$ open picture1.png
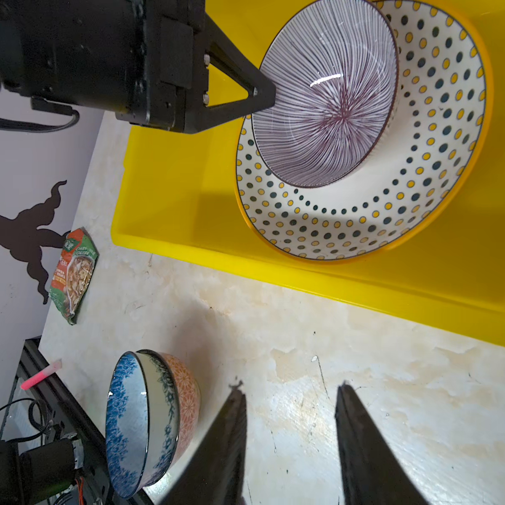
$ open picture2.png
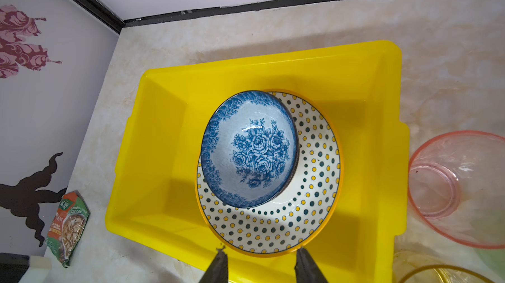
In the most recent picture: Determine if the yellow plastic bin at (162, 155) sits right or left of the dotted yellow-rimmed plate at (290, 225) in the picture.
Left.
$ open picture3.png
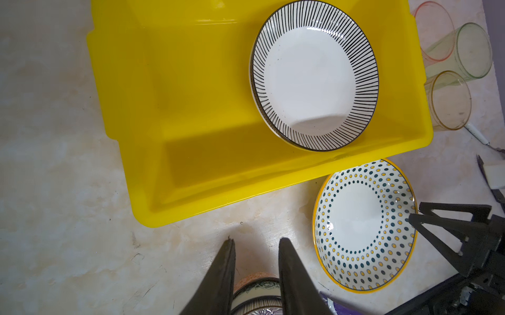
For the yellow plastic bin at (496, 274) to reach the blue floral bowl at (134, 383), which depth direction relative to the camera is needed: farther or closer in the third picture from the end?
Farther.
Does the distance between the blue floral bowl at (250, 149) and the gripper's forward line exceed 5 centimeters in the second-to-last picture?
No.
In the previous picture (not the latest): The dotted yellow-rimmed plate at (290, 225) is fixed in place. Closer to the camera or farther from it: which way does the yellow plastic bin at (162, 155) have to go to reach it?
Closer.
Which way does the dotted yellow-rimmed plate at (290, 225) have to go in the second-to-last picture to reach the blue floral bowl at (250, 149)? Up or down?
Up.
